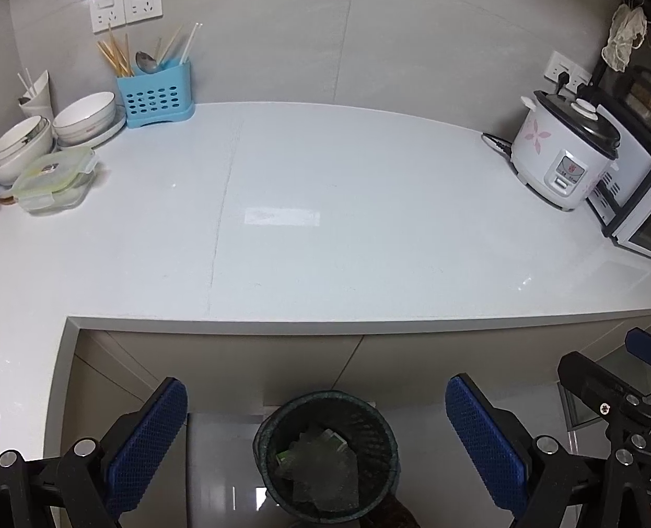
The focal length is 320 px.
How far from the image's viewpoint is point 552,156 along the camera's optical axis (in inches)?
21.03

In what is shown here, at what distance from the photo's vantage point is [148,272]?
0.378 meters

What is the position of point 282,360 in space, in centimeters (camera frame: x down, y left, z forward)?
(16.3, 7.3, 52.2)

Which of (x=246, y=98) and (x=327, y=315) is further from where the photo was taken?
(x=246, y=98)

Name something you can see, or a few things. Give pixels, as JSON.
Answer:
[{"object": "dark mesh waste bin", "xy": [266, 452]}]

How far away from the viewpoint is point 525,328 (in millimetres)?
491

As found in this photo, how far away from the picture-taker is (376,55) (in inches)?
23.64

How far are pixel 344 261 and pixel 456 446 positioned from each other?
3.484 ft

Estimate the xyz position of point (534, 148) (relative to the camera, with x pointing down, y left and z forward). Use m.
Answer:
(-0.268, -0.462, 0.572)

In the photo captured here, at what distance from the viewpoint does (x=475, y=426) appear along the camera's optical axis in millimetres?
84

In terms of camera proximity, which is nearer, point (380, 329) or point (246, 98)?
point (380, 329)

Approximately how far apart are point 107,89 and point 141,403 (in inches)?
29.34

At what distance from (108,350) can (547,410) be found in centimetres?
170.7

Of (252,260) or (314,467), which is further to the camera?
(314,467)

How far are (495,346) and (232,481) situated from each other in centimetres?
92.8

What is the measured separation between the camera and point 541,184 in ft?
1.941

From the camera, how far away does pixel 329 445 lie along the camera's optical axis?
730mm

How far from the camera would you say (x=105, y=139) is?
1.750 ft
